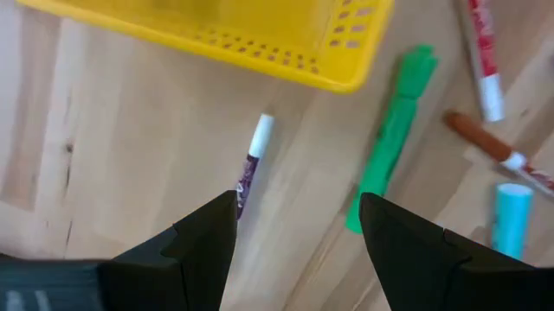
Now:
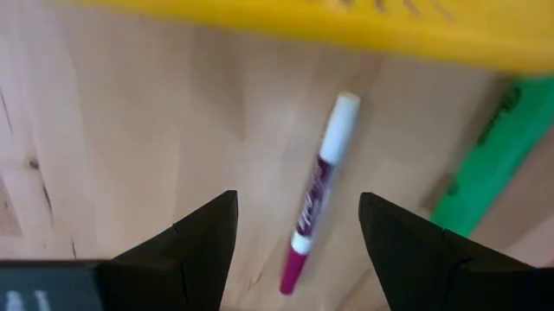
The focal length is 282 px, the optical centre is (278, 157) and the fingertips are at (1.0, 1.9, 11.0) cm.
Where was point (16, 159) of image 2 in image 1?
[58, 142]
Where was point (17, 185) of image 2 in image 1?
[50, 164]
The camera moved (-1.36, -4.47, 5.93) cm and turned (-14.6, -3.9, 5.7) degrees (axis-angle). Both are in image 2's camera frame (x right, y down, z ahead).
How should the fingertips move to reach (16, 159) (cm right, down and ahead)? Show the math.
Match in image 1: (58, 142)
Lens distortion: small
Corrected for the turn = (58, 142) rotated by (14.6, 3.9, -5.7) degrees = (76, 91)
Disparity in y = 91 - 159 = -68 px
Pixels from centre = 91 - 157 = -66 px
Depth = (focal length * move down - pixels from centre * move ahead) / disparity = (282 * (-4.47) - (-66) * 5.93) / (-68) = (-1260.54 - (-391.38)) / (-68) = -869.16 / (-68) = 12.8 cm
Right of the camera: about -12.1 cm
Down from the camera: about 0.1 cm
Offset = (right, down, depth) - fingertips = (-12.1, 0.1, 12.8) - (1.0, 1.9, 11.0) = (-13.1, -1.8, 1.8) cm
Would the fingertips close on that exact spot? no
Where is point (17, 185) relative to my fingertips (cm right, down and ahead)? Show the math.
Match in image 1: (50, 164)
Lens distortion: small
Corrected for the turn = (50, 164) rotated by (14.6, 3.9, -5.7) degrees = (75, 114)
Disparity in y = 114 - 185 = -71 px
Pixels from centre = 114 - 157 = -43 px
Depth = (focal length * move down - pixels from centre * move ahead) / disparity = (282 * (-4.47) - (-43) * 5.93) / (-71) = (-1260.54 - (-254.99)) / (-71) = -1005.55 / (-71) = 14.2 cm
Right of the camera: about -13.4 cm
Down from the camera: about 1.4 cm
Offset = (right, down, depth) - fingertips = (-13.4, 1.4, 14.2) - (1.0, 1.9, 11.0) = (-14.4, -0.5, 3.2) cm
Would the fingertips close on that exact spot? no
